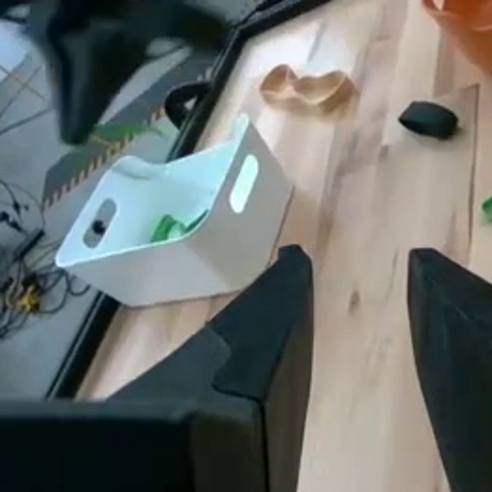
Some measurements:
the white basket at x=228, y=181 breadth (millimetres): 210
